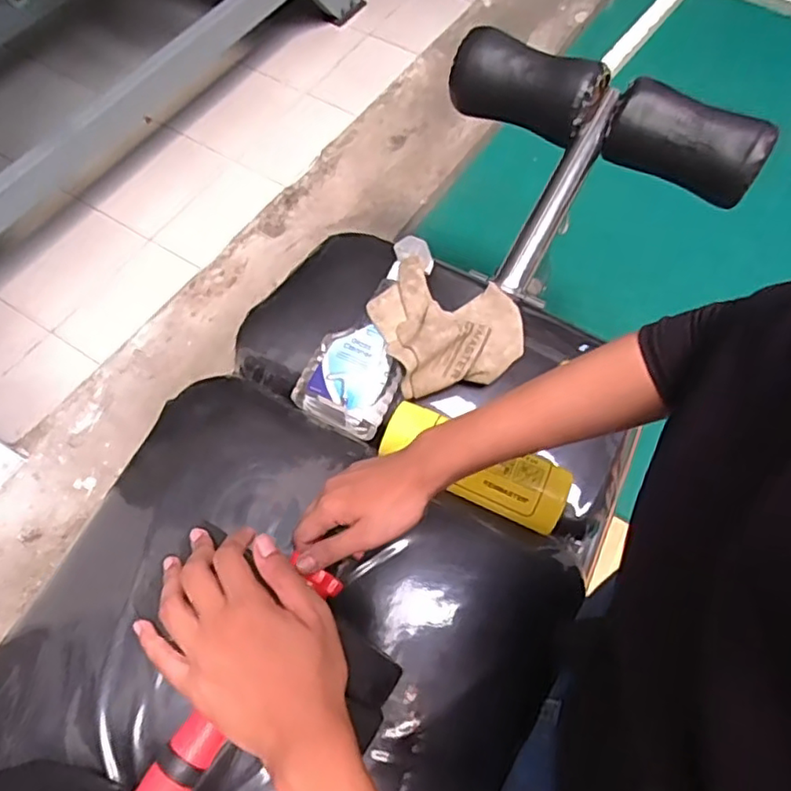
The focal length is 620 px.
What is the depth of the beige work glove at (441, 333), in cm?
66.3
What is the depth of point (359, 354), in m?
0.638
